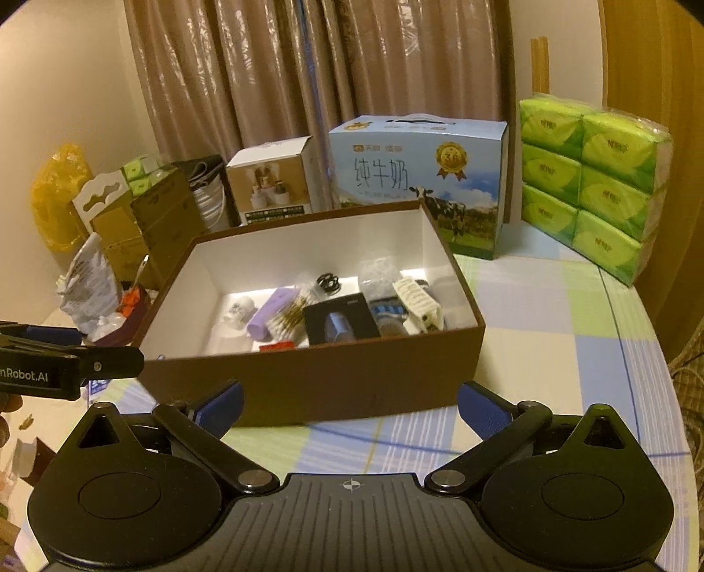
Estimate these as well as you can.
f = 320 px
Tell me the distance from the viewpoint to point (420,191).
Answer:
Roughly 0.482 m.
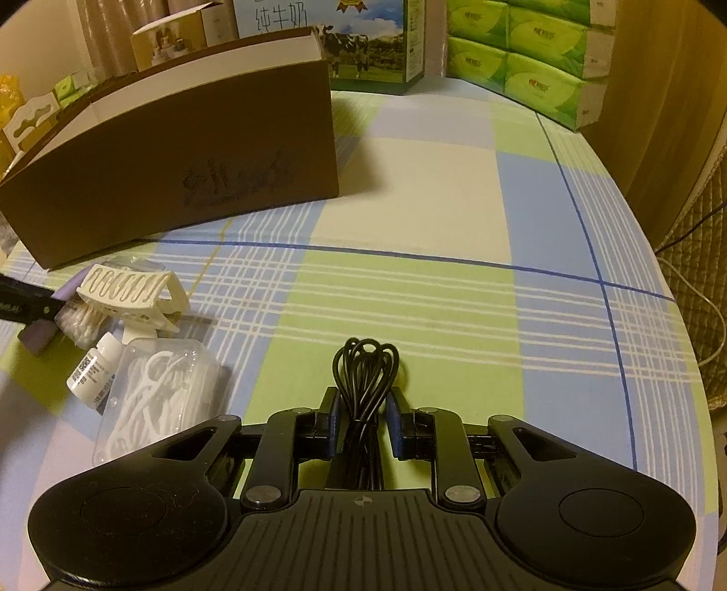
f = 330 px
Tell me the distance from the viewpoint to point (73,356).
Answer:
Roughly 0.192 m.
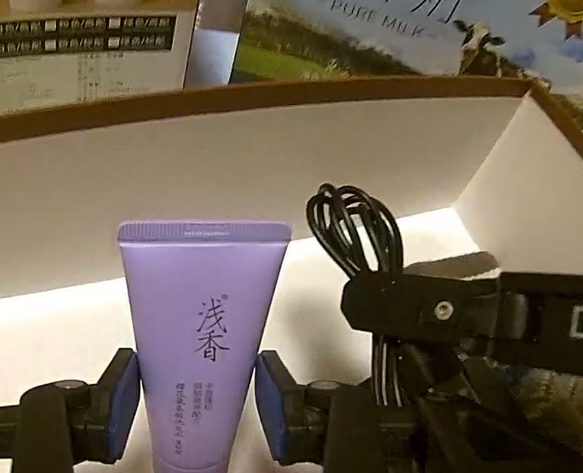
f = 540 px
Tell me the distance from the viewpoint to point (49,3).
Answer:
Roughly 0.232 m.
